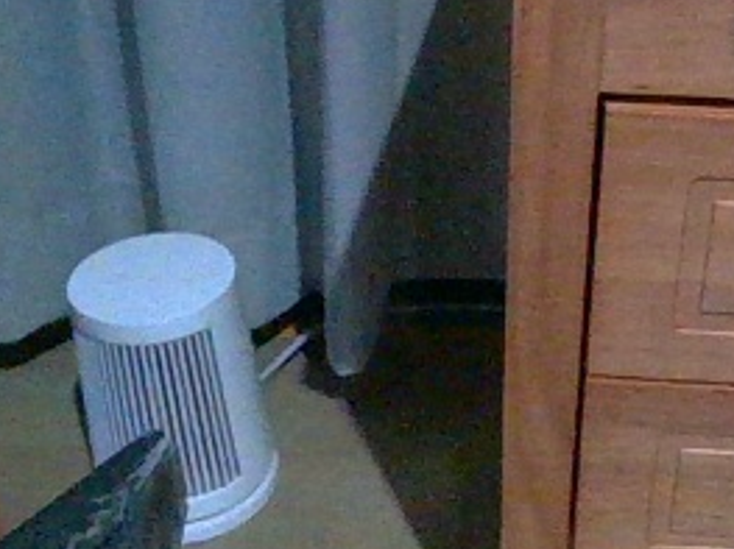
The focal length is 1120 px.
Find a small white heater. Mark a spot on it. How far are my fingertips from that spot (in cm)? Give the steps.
Where the fingertips would meet: pixel (620, 485), depth ≈ 10.2 cm
Small white heater: pixel (163, 338), depth ≈ 72.4 cm
Ahead = object depth − fingertip depth = 72.4 − 10.2 = 62.2 cm
Right of the fingertips ≈ -24.3 cm
Down from the fingertips ≈ 3.6 cm
Distance = √(ahead² + right² + down²) = √(62.2² + (-24.3)² + 3.6²) = 66.9 cm
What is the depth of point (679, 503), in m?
0.56
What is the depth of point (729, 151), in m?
0.46
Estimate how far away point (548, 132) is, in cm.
44.8
